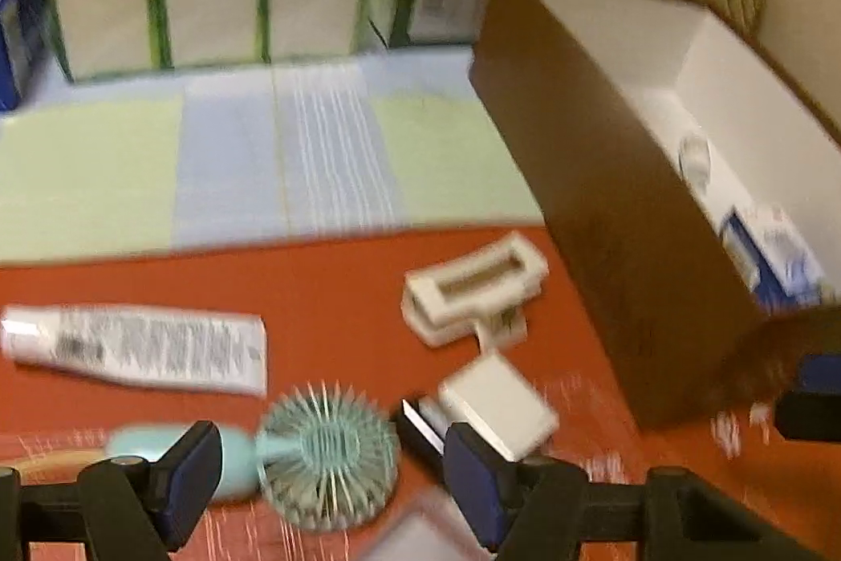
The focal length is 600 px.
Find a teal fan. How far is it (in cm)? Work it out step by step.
Location: (328, 450)
Opposite edges: (320, 385), (335, 529)
Size in the image = √((335 - 320)² + (529 - 385)²) = 145 px
True size ≈ 6.4 cm
Distance = focal length × true size / size in the image = 600 × 6.4 / 145 = 26.5 cm
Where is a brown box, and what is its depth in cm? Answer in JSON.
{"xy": [591, 77], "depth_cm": 31.4}
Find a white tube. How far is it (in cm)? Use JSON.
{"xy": [172, 348], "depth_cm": 29.7}
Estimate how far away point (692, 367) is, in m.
0.253
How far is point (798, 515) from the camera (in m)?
0.264
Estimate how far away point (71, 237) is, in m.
0.342
